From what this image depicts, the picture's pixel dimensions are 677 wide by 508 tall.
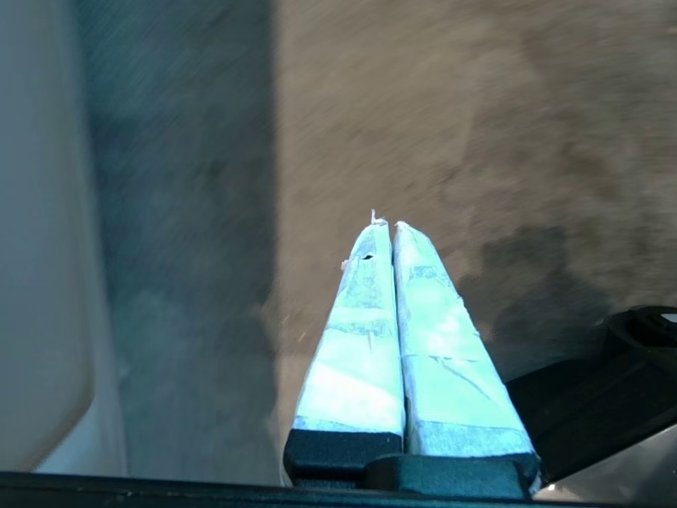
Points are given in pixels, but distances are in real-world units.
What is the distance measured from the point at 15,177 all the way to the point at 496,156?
1.379 feet

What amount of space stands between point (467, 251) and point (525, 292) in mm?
86

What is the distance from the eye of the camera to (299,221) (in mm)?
516

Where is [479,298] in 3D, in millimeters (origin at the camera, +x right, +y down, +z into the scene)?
(165, 52, 530)

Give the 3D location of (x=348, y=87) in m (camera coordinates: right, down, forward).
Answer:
(0.010, -0.171, 0.474)

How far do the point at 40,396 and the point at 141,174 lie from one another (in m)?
0.272

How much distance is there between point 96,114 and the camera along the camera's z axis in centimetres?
49.6

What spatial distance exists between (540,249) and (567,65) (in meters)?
0.192

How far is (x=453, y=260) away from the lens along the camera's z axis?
1.703ft

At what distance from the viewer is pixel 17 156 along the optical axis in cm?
27.4

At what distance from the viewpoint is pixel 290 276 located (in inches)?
21.02

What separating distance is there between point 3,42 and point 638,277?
1.978 ft

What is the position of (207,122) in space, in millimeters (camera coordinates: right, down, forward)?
(-139, -140, 492)

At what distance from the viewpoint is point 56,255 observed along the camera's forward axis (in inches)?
12.65

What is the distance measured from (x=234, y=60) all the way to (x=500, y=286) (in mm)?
379

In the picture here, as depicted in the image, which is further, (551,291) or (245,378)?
(245,378)

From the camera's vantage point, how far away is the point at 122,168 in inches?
20.08

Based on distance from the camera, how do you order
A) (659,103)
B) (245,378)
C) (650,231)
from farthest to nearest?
1. (245,378)
2. (650,231)
3. (659,103)

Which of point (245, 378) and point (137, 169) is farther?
point (245, 378)

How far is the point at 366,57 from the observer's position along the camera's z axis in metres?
0.465

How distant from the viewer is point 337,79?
0.473 meters

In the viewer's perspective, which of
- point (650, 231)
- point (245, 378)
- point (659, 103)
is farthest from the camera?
point (245, 378)

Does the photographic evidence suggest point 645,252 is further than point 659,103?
Yes
